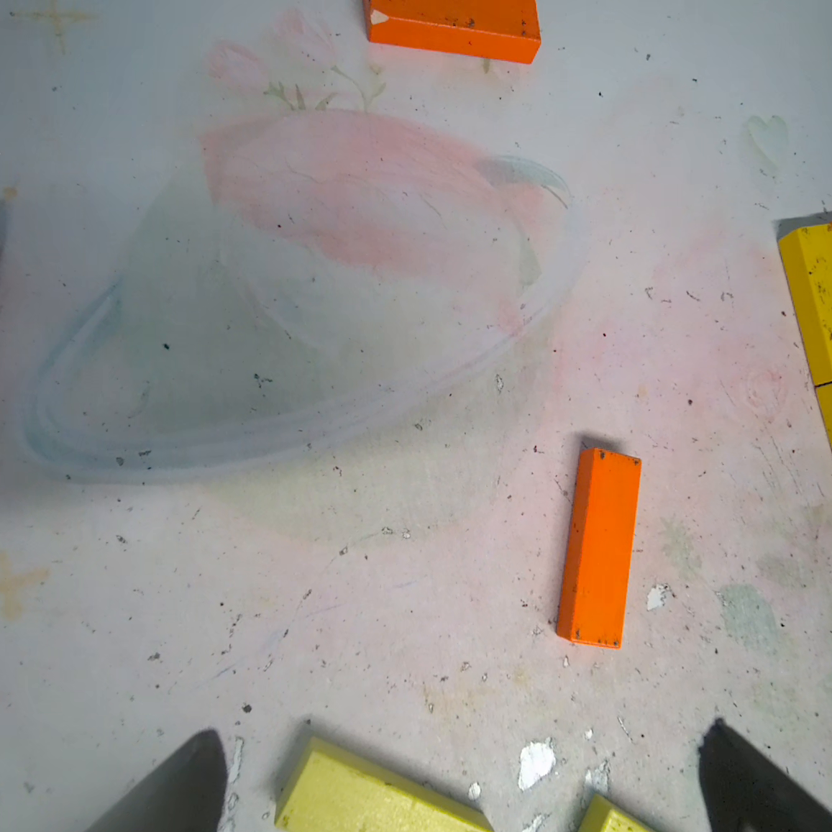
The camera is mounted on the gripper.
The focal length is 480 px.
**Question:** How far is the orange wooden plank at column 488, row 34 from the end of the gripper fingers?
A: 11.1 centimeters B: 29.0 centimeters C: 6.8 centimeters D: 17.9 centimeters
**Answer:** B: 29.0 centimeters

**Question:** wrist view, how much up or down to line the jaws with the yellow block at column 354, row 807?
A: 11.7 centimeters down B: 11.7 centimeters up
**Answer:** A: 11.7 centimeters down

**Question:** Determine whether the gripper is lined up with the orange block at column 608, row 472 to a tolerance of 5 centimeters.
A: No B: Yes
**Answer:** A: No

**Question:** How far away along the pointing direction is the orange block at column 608, row 472 from the gripper fingertips?
A: 29.3 centimeters B: 14.8 centimeters
**Answer:** B: 14.8 centimeters

**Question:** how much left or right till im lined up with the yellow block at column 354, row 807
A: 4.3 centimeters to the right B: 4.3 centimeters to the left
**Answer:** B: 4.3 centimeters to the left

**Question:** If the gripper moves 9.8 centimeters in the direction it points, is it still short of the yellow block at column 354, row 807, or not?
A: Yes B: No
**Answer:** B: No

